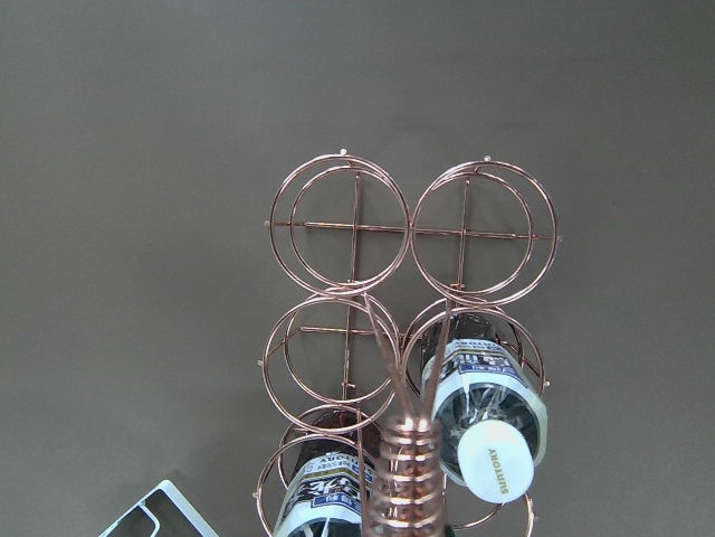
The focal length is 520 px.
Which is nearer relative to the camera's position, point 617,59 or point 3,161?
point 617,59

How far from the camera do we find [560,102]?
1.362 ft

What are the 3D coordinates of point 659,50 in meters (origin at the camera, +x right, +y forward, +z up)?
(0.236, 0.404, 0.172)

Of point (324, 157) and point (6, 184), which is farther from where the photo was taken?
point (6, 184)

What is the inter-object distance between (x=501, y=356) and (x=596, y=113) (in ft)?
0.746

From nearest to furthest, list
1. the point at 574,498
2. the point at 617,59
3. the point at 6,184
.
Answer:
the point at 617,59
the point at 574,498
the point at 6,184

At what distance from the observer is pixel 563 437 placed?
437 millimetres

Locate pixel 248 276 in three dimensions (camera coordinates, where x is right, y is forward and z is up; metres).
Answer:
(-0.096, 0.454, -0.005)

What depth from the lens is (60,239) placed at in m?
0.469

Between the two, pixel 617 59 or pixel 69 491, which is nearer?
pixel 617 59

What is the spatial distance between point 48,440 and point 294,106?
38.4cm

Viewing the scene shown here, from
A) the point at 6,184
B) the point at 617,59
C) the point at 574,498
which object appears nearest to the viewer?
the point at 617,59

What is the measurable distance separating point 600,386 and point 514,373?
18.1 cm

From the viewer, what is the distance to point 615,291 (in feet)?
1.387

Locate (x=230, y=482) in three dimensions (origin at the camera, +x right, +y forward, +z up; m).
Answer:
(-0.116, 0.472, -0.191)

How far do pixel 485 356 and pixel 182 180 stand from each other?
299mm

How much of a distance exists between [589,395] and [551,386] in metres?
0.032

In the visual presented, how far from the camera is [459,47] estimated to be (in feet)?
1.377

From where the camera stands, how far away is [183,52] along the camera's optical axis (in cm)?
44.3

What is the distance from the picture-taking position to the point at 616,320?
425mm

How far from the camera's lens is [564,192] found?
42.1cm

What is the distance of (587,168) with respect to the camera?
41.7 cm

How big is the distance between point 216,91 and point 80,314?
23.6 cm
